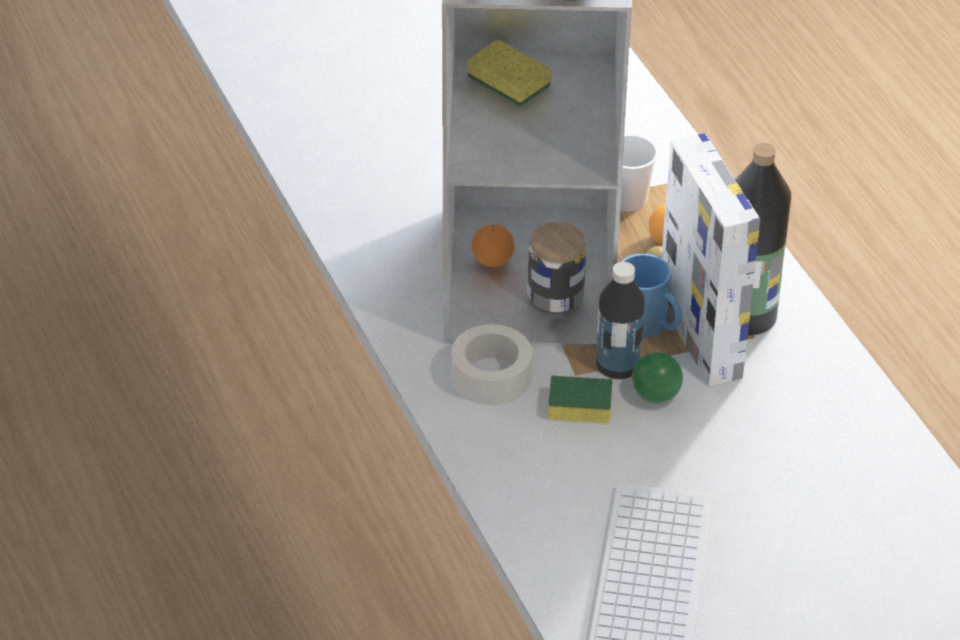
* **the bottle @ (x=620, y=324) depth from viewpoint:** 3.60 m
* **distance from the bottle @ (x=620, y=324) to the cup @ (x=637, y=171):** 0.35 m
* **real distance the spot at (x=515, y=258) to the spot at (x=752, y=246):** 0.47 m
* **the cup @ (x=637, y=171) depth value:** 3.87 m
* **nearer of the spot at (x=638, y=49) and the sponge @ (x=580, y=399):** The sponge @ (x=580, y=399)
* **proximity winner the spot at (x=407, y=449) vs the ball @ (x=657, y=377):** The ball @ (x=657, y=377)
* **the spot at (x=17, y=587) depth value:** 4.18 m
